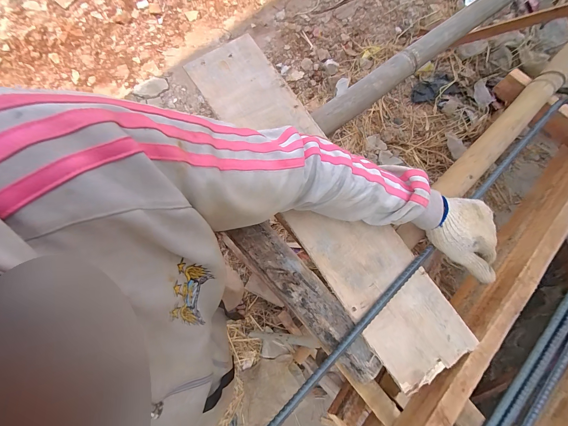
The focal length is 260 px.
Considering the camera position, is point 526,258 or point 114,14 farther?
point 114,14

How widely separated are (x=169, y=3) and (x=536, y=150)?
2833 mm

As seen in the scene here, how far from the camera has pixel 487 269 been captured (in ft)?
1.369

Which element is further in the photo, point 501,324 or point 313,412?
point 313,412

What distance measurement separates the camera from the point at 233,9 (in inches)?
82.56

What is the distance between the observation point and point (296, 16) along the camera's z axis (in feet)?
6.839

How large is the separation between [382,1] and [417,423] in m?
2.720

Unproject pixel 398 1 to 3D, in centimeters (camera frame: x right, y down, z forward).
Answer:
(92.2, -170.6, 213.2)

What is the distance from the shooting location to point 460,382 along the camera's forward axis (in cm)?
40.1

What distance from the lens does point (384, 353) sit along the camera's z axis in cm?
40.9

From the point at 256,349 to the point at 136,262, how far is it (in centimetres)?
130.7

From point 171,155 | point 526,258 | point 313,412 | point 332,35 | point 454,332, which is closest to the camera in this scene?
point 171,155

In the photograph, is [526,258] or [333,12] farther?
[333,12]

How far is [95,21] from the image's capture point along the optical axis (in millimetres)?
1968

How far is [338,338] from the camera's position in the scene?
412mm

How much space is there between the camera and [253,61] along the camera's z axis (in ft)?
1.828

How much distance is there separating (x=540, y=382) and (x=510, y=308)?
14.9 cm

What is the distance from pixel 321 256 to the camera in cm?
44.3

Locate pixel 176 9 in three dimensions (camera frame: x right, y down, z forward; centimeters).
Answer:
(-82.9, -156.3, 203.8)

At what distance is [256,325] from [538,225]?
47.57 inches

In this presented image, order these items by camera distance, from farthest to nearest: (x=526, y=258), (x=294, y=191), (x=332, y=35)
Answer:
(x=332, y=35) > (x=526, y=258) > (x=294, y=191)

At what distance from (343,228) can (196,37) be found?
2.238 metres

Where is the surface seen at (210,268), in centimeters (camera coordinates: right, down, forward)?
(-8.2, 6.2, 29.6)
